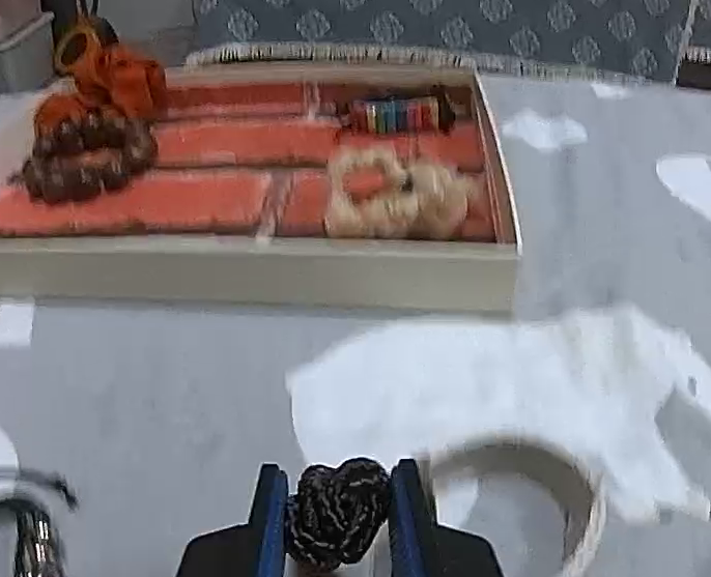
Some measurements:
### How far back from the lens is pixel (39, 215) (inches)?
14.1 in

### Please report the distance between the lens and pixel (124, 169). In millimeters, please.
374 mm

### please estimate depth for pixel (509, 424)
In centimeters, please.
22.8 cm

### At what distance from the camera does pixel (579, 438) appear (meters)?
0.219 m

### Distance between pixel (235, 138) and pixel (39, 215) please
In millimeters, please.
144 mm

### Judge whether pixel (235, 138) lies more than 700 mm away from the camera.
No

